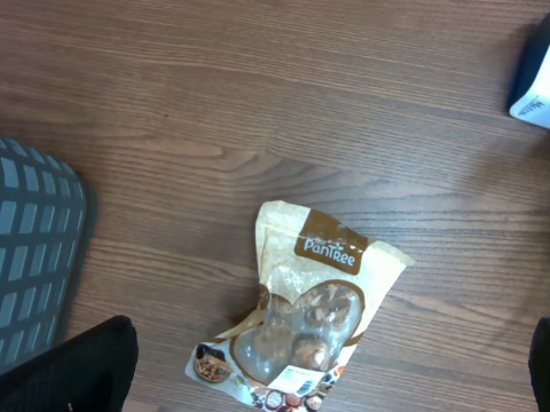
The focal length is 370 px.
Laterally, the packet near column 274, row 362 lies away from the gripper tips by 4.9 centimetres left.
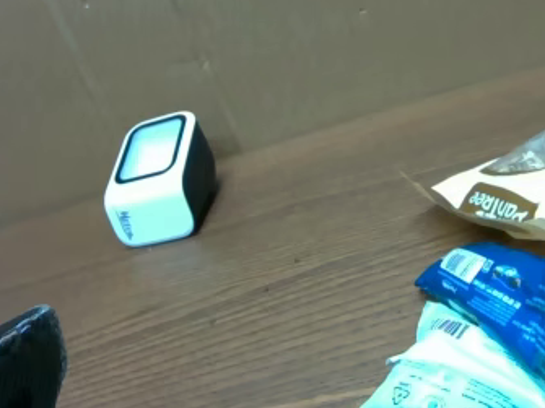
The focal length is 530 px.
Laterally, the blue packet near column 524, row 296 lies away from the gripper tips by 10.0 centimetres right.
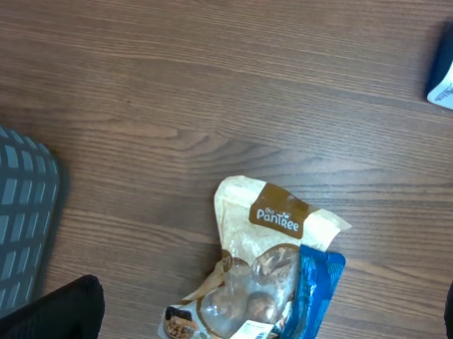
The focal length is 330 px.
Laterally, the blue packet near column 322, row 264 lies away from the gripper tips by 6.1 centimetres right.
